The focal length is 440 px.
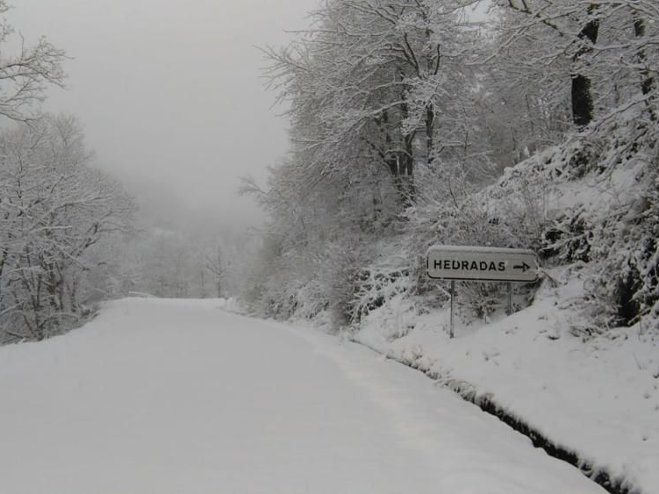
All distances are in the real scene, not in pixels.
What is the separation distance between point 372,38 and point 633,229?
10.9m

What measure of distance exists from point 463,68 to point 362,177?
4996 millimetres

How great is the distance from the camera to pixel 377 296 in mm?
12007

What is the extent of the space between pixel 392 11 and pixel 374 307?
9.02m

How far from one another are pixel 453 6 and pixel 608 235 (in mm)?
5092

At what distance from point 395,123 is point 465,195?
8.04m

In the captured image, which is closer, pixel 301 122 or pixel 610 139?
pixel 610 139

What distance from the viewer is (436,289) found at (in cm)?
998

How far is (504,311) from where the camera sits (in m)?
8.01

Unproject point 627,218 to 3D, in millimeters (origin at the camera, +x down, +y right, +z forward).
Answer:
(-334, 3417, 5413)

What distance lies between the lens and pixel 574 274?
7.03 metres

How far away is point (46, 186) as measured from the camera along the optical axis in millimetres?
14611

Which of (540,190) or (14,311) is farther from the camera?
(14,311)

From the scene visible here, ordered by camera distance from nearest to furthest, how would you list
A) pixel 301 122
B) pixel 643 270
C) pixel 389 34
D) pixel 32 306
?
1. pixel 643 270
2. pixel 389 34
3. pixel 301 122
4. pixel 32 306

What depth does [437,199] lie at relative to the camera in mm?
9804

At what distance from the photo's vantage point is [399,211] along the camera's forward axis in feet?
51.6

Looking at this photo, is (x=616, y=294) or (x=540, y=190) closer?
(x=616, y=294)

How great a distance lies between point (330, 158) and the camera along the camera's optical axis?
15327 millimetres

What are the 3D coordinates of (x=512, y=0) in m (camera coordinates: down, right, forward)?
(-3.81, 2.81, 7.11)

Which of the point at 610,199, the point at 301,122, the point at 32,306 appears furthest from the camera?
the point at 32,306

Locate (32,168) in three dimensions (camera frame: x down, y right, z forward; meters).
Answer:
(-2.93, -10.98, 15.58)

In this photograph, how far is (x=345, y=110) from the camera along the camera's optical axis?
569 inches

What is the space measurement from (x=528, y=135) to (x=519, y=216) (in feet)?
48.9
